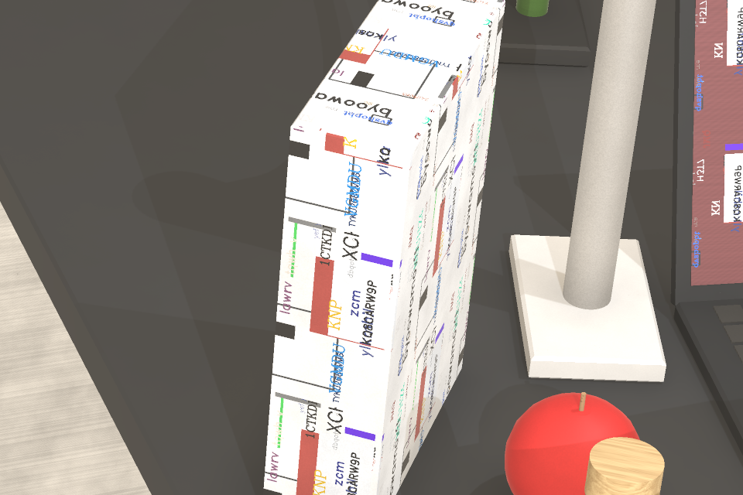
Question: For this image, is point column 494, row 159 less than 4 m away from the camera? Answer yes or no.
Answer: Yes

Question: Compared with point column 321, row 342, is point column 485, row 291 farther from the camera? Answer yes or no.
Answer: Yes

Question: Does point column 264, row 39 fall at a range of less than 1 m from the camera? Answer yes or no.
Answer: No

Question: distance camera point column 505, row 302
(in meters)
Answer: Approximately 1.66 m

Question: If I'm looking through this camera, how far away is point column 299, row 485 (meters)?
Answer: Approximately 1.47 m

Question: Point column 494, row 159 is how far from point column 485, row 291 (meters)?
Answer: Approximately 0.14 m

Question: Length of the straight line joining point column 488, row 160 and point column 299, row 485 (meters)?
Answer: Approximately 0.38 m

